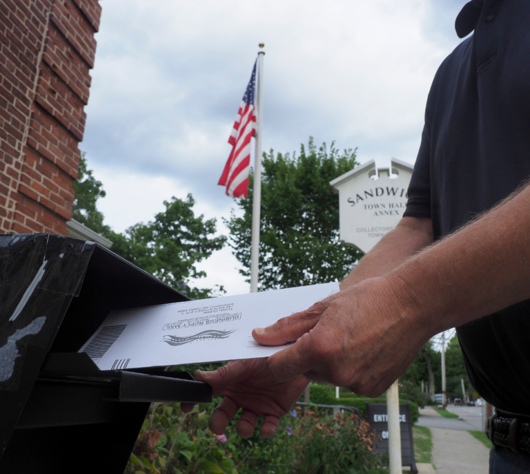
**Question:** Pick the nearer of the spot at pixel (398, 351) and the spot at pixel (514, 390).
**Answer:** spot at pixel (398, 351)

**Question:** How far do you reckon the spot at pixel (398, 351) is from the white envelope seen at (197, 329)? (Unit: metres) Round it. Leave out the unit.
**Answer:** 0.15

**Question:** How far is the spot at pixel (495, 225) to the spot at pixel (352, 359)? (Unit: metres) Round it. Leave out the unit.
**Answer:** 0.14

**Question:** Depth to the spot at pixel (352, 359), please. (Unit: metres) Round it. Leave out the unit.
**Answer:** 0.50

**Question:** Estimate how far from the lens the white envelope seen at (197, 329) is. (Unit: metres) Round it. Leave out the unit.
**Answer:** 0.52

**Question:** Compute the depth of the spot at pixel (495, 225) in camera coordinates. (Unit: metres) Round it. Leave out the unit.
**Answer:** 0.51

